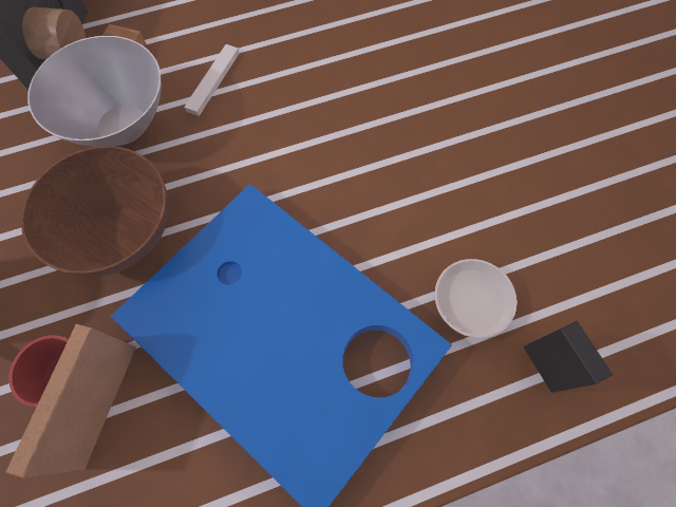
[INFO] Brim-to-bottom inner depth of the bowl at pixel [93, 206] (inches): 2
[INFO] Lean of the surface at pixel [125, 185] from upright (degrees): 40
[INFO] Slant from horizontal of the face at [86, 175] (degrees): 63
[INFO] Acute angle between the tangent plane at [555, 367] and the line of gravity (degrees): 0
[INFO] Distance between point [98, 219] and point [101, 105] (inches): 5
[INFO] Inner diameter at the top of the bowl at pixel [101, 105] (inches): 4
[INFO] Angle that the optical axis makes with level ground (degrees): 69
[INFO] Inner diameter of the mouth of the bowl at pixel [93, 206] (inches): 4
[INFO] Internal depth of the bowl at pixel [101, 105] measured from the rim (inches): 2
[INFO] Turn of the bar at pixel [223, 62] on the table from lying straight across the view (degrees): 67
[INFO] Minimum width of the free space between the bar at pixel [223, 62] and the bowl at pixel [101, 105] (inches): 1
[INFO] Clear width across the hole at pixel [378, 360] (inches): 2
